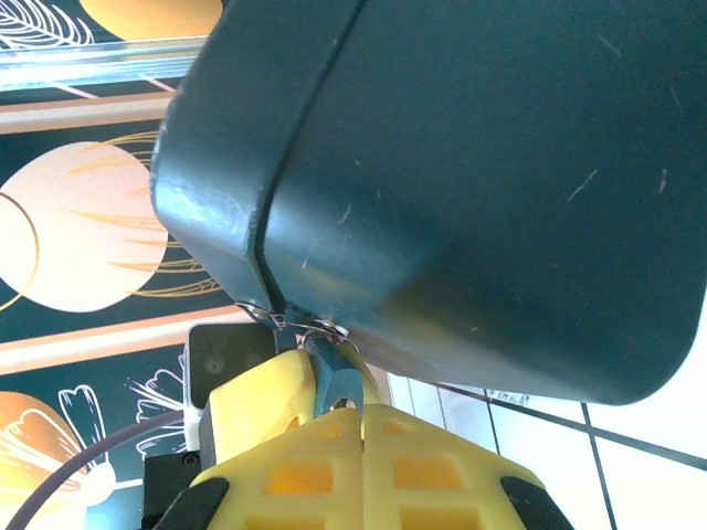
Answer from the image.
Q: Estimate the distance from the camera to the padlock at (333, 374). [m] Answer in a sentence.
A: I'd estimate 0.109 metres.
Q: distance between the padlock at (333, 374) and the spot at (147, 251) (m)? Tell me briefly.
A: Straight line: 0.618 metres.
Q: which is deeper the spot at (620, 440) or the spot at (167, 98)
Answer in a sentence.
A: I'd go with the spot at (167, 98).
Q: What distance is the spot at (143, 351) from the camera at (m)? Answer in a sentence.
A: Its depth is about 0.624 metres.
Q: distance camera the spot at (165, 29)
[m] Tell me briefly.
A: 0.641 metres or so.
